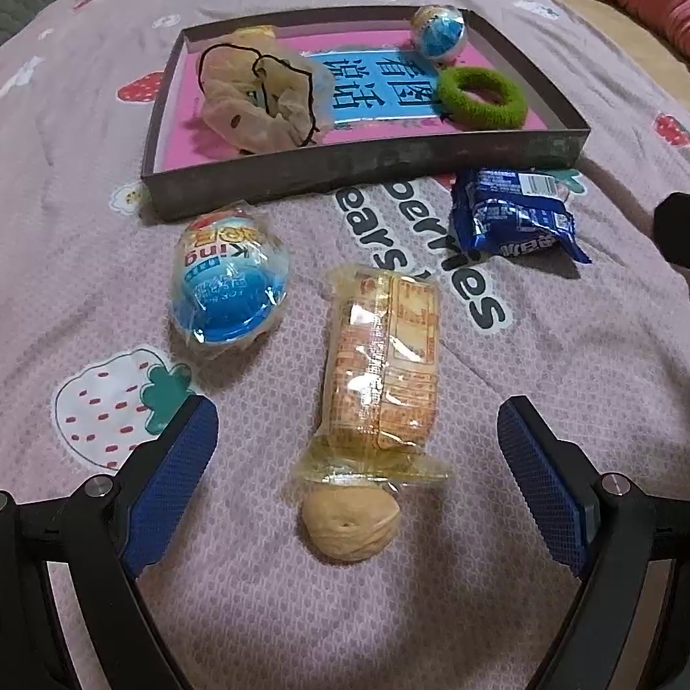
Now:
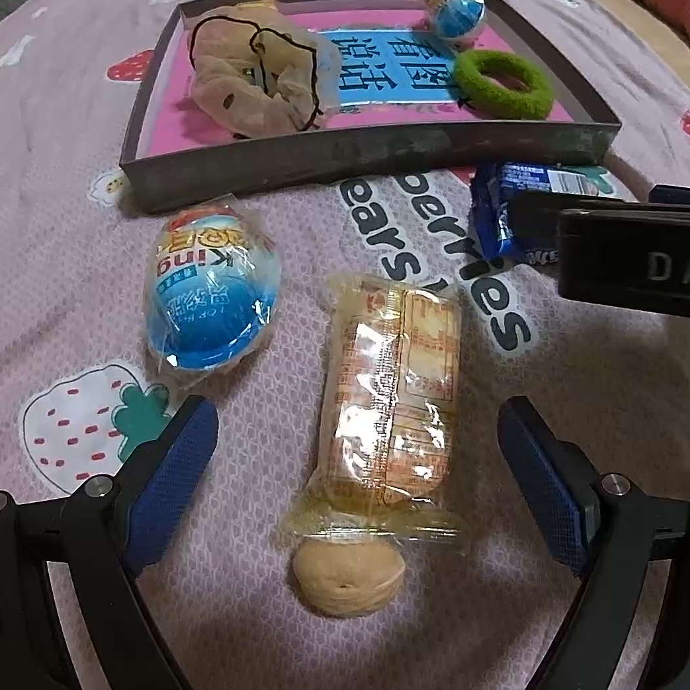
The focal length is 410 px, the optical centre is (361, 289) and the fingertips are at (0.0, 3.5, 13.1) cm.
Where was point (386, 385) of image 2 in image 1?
[378, 351]
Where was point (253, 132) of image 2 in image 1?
[257, 148]
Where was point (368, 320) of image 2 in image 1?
[362, 301]
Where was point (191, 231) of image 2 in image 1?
[213, 230]
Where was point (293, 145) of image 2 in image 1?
[294, 159]
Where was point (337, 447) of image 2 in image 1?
[338, 401]
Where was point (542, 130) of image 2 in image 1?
[516, 139]
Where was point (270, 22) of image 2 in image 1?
[270, 48]
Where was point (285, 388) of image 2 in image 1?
[294, 364]
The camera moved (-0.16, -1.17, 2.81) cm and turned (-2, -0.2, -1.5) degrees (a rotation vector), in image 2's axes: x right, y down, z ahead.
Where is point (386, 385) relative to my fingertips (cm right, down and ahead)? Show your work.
Same point in image 1: (378, 351)
Lens distortion: small
With the camera's turn undone = (378, 351) rotated by (2, 0.2, 1.5) degrees = (378, 337)
Shift in y = 337 - 385 = -48 px
Pixels from centre = 337 - 289 = 48 px
Depth = (focal length * move down - pixels from centre * move ahead) / shift = (410 * (-1.17) - 48 * 2.81) / (-48) = (-479.7 - 134.88) / (-48) = -614.58 / (-48) = 12.8 cm
Right of the camera = (x - centre x) * depth / focal length = (386 - 361) * 12.8 / 410 = 0.8 cm
Down from the camera = (y - centre y) * depth / focal length = (385 - 289) * 12.8 / 410 = 3.0 cm
Offset = (right, down, depth) - fingertips = (0.8, 3.0, 12.8) - (0.0, 3.5, 13.1) = (0.8, -0.5, -0.3) cm
Would the fingertips close on that exact spot? yes
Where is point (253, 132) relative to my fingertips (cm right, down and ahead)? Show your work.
Same point in image 1: (257, 148)
Lens distortion: too large to triangulate
Depth by eye: about 20.9 cm
Right of the camera: about -6.0 cm
Down from the camera: about -8.7 cm
Offset = (right, down, depth) - fingertips = (-6.0, -8.7, 20.9) - (0.0, 3.5, 13.1) = (-6.0, -12.2, 7.8) cm
Would the fingertips close on that exact spot? no
